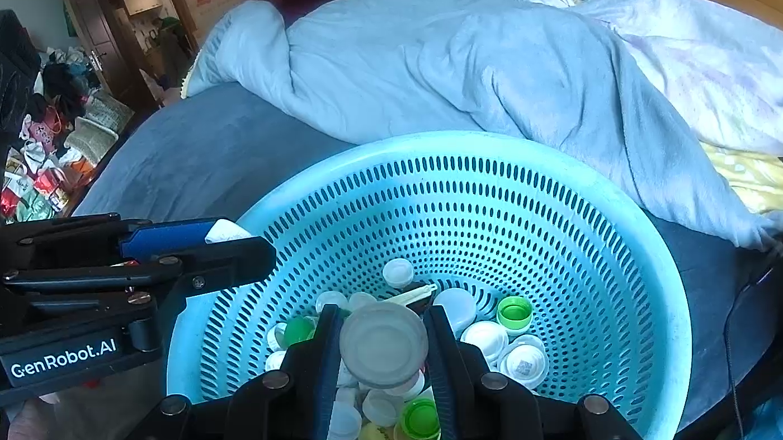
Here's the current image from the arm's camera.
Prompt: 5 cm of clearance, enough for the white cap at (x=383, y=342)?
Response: yep

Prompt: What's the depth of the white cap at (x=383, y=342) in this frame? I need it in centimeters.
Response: It's 10.7 cm away.

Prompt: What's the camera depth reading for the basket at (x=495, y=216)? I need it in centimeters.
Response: Looks like 30.9 cm.

